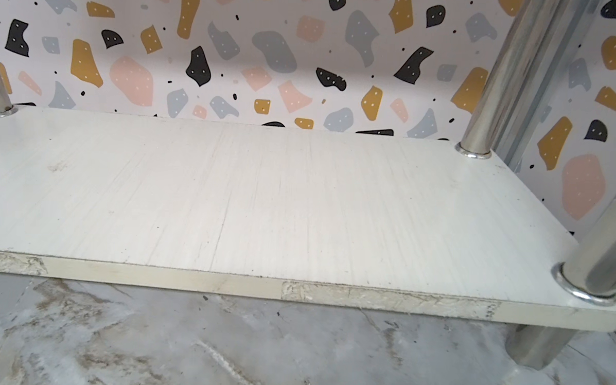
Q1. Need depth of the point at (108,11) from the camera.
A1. 40.9 centimetres

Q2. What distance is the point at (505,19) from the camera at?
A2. 41.9 centimetres

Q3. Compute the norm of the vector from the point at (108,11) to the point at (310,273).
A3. 40.7 centimetres

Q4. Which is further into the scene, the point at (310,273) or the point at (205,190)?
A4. The point at (205,190)

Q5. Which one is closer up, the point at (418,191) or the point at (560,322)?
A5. The point at (560,322)

